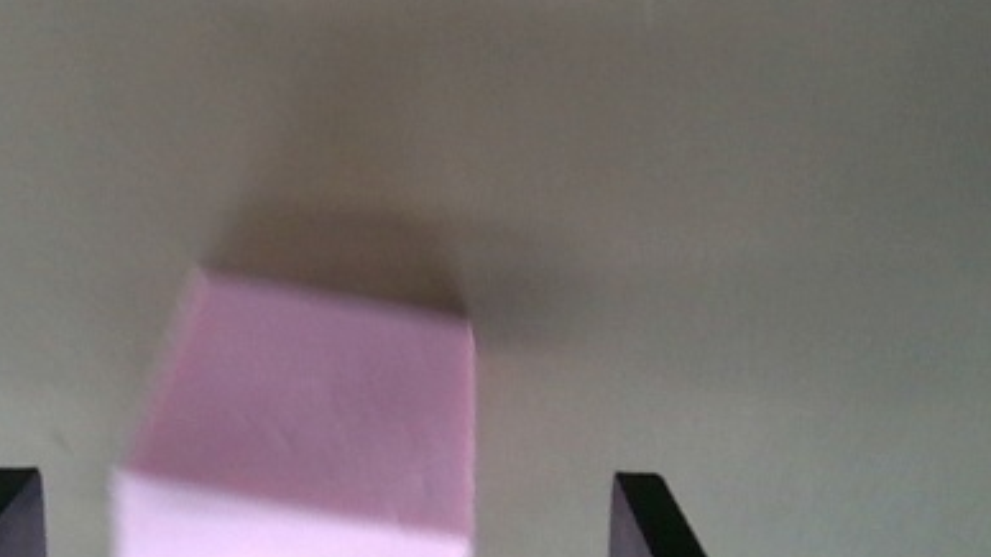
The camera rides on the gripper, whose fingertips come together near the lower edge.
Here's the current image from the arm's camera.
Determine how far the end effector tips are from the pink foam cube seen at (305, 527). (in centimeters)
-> 0.4 cm
